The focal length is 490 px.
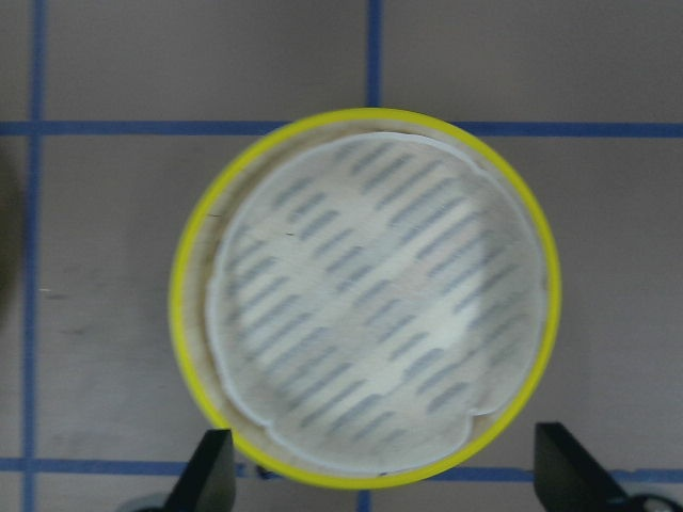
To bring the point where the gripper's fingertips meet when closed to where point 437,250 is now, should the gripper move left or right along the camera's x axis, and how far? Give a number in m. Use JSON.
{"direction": "right", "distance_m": 0.046}

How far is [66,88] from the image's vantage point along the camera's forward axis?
34.4 cm

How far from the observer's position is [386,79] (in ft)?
1.110

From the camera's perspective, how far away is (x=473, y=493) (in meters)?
0.342

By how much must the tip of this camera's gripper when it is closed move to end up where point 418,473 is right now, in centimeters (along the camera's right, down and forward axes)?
(3.2, 7.3, 13.8)

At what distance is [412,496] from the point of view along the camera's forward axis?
1.125 feet

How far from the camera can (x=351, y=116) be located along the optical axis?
0.287 metres

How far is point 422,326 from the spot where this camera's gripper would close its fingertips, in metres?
0.164

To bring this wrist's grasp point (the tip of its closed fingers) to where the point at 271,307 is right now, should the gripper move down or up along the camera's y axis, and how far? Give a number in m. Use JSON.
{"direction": "up", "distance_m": 0.025}

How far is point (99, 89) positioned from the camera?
0.344 m

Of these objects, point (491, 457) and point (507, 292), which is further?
point (491, 457)

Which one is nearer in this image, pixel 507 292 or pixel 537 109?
pixel 507 292

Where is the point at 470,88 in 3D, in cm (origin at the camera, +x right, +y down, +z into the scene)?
(8.3, -11.3, 33.7)

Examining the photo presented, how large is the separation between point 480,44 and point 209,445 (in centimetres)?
30.9

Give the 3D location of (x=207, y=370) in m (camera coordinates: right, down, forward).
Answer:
(-0.087, 0.073, 0.304)

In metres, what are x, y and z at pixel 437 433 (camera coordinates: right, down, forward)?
(0.056, 0.114, 0.309)

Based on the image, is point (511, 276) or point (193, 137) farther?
point (193, 137)

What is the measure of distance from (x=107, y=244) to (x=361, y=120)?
0.654ft

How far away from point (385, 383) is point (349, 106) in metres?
0.188

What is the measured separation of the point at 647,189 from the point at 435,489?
0.252 metres

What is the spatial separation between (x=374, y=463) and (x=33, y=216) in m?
0.288

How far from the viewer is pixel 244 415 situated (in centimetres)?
30.7

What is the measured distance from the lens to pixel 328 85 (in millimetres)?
340

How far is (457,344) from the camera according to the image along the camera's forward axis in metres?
0.316

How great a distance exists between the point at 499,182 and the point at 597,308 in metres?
0.120
